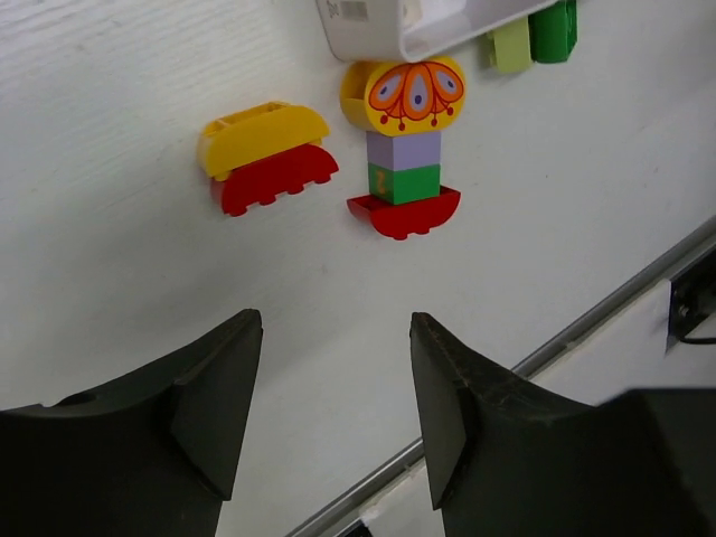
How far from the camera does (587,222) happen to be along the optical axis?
383 millimetres

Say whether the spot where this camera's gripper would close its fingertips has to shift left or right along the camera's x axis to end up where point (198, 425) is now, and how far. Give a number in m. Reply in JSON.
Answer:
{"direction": "left", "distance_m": 0.027}

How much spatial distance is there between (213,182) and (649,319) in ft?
1.611

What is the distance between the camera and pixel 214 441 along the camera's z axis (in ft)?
0.338

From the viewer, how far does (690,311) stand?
0.506 metres

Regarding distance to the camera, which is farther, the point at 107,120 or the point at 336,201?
the point at 336,201

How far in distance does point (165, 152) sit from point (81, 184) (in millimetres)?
42

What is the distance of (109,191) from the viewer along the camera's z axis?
0.705 feet

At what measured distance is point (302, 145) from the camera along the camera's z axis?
217 millimetres

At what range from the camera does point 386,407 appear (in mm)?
361

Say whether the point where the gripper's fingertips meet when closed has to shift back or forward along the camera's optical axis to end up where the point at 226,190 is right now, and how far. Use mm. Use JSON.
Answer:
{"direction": "forward", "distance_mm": 60}

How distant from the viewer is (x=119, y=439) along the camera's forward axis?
61mm

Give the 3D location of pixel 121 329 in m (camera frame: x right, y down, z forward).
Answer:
(-0.127, 0.032, 0.243)

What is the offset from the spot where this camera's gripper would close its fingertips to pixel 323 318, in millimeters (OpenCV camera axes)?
(-12, 14, 150)

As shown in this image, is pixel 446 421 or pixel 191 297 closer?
pixel 446 421

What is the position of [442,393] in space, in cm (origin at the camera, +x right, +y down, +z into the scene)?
(2.0, 2.7, 9.7)

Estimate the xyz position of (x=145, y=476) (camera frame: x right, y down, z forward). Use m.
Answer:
(-0.032, 0.032, 0.069)

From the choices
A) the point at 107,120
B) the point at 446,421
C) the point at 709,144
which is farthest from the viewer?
the point at 709,144

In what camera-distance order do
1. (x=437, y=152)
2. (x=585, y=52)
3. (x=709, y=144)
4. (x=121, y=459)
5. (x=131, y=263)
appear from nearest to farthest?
1. (x=121, y=459)
2. (x=131, y=263)
3. (x=437, y=152)
4. (x=585, y=52)
5. (x=709, y=144)

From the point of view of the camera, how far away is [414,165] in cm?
24.9

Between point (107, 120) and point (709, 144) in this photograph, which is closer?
point (107, 120)

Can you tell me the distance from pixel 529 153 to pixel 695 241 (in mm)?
291

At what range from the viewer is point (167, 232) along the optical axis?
0.768 feet

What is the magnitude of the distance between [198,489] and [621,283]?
46.8 cm

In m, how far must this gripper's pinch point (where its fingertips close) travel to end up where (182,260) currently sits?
0.130

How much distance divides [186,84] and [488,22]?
5.67 inches

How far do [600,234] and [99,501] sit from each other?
432mm
